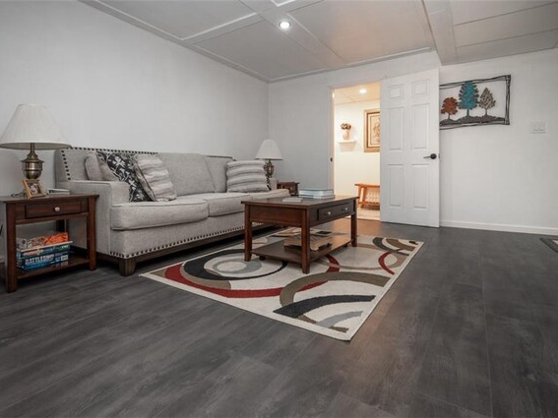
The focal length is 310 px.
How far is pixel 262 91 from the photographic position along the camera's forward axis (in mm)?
5248

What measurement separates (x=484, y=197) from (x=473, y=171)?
35 cm

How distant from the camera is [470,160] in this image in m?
3.91

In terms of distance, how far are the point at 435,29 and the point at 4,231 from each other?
12.9 feet

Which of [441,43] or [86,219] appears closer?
[86,219]

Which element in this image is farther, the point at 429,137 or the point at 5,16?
the point at 429,137

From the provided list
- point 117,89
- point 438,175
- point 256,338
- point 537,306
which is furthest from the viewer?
point 438,175

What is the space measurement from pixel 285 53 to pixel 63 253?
3.43 m

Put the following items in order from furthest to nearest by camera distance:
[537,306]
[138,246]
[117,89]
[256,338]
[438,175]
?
1. [438,175]
2. [117,89]
3. [138,246]
4. [537,306]
5. [256,338]

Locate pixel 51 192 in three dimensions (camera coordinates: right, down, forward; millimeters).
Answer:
(-1711, -126, 2318)

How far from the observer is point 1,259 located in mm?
2396

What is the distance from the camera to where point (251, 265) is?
2337 mm

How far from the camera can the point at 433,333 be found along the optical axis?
4.36 ft

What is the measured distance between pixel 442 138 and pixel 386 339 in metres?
3.61

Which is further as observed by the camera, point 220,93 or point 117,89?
point 220,93

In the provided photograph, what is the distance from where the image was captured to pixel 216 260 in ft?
8.17

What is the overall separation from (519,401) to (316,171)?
13.9ft

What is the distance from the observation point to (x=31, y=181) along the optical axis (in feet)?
6.71

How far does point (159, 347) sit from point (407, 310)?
46.6 inches

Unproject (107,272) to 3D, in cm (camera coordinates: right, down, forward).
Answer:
(-123, 46, 221)

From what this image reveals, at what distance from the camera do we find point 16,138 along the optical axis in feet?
6.51

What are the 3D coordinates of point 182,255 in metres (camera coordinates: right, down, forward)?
(-0.84, 0.41, 2.69)

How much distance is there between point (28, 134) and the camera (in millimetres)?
2003
